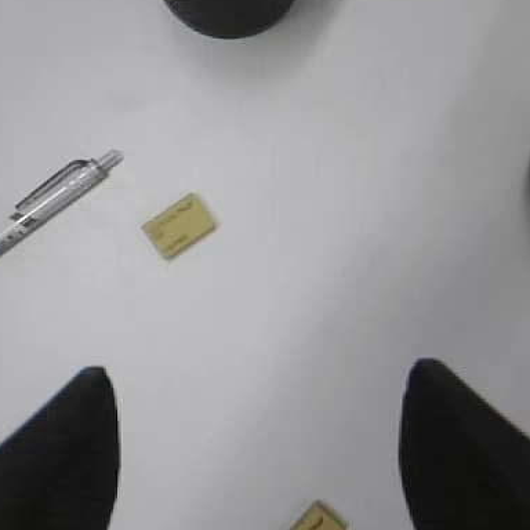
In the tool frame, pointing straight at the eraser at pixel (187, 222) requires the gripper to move down.
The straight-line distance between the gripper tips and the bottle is 9.7 inches.
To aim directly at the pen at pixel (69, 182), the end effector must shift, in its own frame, down.
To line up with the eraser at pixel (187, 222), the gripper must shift left.
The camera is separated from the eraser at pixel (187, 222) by 13.6 inches.
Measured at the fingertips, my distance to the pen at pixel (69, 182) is 10.1 inches.
